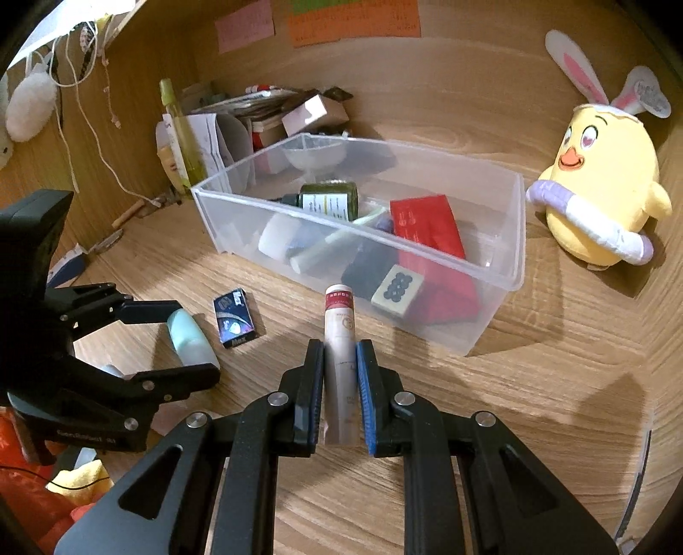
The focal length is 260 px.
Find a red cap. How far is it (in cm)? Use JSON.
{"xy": [339, 299], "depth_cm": 13.6}
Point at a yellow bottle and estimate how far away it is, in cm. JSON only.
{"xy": [182, 128], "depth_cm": 30.2}
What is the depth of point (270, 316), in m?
0.193
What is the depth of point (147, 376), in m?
0.106
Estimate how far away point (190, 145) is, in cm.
32.8
